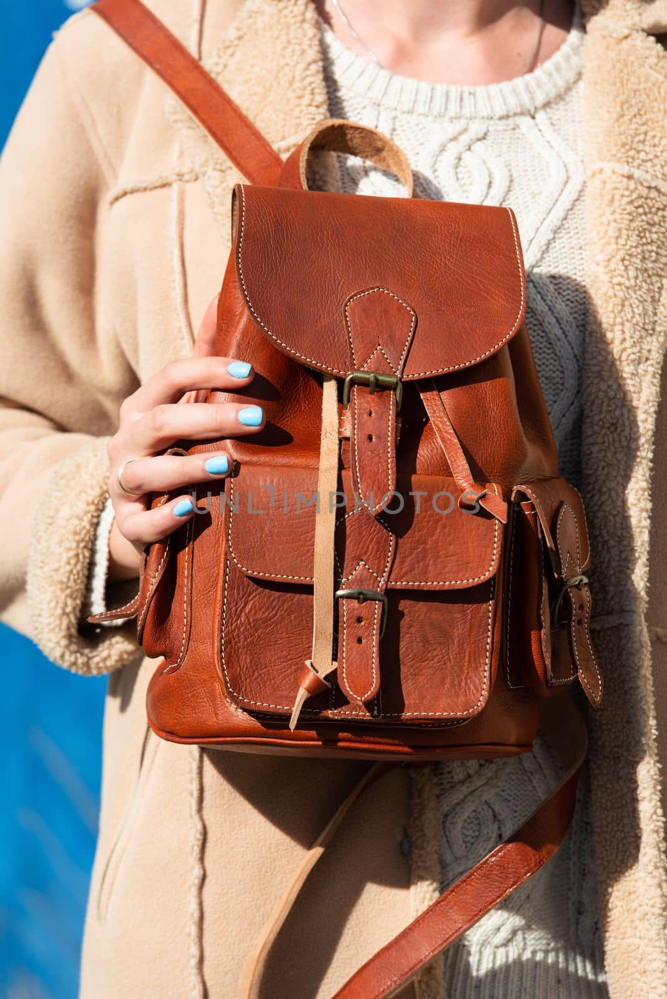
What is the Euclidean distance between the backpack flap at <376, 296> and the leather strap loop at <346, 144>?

138 mm

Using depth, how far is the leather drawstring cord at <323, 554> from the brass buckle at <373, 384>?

85 mm

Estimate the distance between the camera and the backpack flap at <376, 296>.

640 mm

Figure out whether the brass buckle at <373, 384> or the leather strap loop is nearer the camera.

the brass buckle

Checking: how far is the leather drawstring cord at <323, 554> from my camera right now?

607 mm

